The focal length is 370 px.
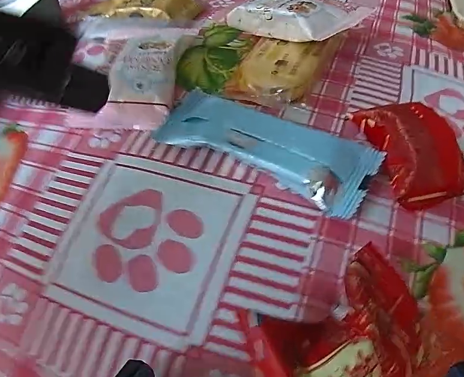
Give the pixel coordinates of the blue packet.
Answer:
[271,150]

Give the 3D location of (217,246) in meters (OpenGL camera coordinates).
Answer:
(-0.006, -0.022, -0.140)

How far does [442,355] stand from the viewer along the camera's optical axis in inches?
4.15

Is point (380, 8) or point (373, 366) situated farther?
point (380, 8)

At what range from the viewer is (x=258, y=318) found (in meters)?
0.095

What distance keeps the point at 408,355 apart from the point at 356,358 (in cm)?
2.5

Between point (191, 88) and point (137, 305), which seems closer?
point (137, 305)

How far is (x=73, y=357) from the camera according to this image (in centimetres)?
11.8

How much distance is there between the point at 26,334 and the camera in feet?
0.410

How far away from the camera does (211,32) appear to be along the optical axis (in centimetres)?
23.3

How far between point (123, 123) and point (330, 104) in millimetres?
103

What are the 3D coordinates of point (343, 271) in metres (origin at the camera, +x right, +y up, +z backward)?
(0.041, -0.030, -0.129)

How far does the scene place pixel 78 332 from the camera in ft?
0.407

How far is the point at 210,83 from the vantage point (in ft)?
0.650

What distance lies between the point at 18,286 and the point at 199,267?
0.269 feet

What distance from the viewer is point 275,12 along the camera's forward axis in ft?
0.604

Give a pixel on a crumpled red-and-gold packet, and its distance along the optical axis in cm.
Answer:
(355,359), 8.5 cm

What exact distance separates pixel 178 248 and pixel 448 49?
8.78 inches
